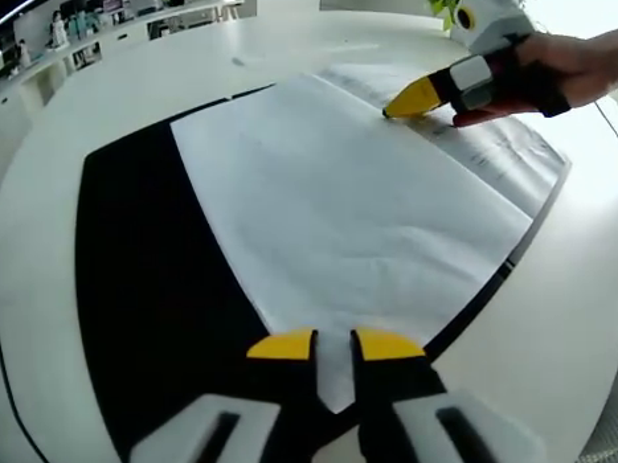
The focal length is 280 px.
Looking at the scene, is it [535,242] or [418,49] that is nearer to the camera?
[535,242]

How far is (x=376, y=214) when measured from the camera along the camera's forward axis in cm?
16.9

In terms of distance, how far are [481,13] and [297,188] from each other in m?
0.23

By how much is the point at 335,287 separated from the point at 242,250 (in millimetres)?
57

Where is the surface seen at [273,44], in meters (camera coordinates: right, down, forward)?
(-0.079, -0.365, 0.458)

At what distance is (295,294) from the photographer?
5.53 inches

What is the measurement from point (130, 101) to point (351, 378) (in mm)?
427

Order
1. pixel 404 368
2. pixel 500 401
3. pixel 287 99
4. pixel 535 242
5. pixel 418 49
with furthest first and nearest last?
pixel 418 49 → pixel 287 99 → pixel 535 242 → pixel 500 401 → pixel 404 368

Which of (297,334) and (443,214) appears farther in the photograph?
(443,214)

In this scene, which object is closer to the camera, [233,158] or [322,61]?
[233,158]

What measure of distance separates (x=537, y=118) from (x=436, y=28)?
0.78 metres

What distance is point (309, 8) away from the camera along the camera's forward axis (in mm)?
2215

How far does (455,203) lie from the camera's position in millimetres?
171

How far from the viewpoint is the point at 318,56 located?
1.300ft

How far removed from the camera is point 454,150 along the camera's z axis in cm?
20.7

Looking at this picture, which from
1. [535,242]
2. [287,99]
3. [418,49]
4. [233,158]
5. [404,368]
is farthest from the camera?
[418,49]

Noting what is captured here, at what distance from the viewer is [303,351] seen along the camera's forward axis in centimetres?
9.1

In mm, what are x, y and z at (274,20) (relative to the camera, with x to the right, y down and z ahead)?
(-124, -646, 680)

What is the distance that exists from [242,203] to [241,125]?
0.10m

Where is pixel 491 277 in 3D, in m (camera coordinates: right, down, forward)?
(0.109, 0.031, 0.142)

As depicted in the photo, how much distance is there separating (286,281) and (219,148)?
13.7 centimetres

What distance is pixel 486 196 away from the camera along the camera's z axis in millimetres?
173

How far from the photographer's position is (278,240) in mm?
162
